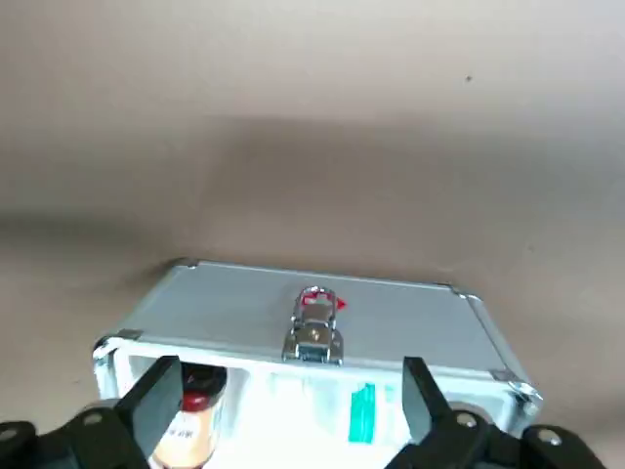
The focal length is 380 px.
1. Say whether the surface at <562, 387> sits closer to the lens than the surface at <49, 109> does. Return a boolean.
False
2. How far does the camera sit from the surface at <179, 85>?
27.2 cm.
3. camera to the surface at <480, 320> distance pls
26.1 cm.
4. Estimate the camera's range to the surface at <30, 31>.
26.6 cm.
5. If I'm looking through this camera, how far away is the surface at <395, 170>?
28.2 cm.
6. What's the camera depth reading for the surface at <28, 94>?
28.2 cm.
